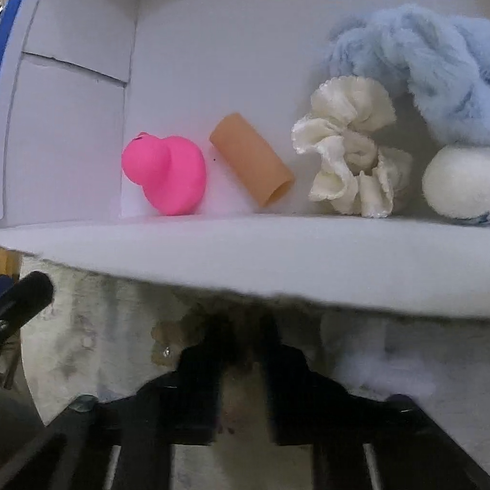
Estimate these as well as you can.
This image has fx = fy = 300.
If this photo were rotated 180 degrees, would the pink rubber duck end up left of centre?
no
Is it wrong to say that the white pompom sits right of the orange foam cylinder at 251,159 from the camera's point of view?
no
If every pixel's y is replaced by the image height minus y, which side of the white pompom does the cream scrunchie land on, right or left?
left
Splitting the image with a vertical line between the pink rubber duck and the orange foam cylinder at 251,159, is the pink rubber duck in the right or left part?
left
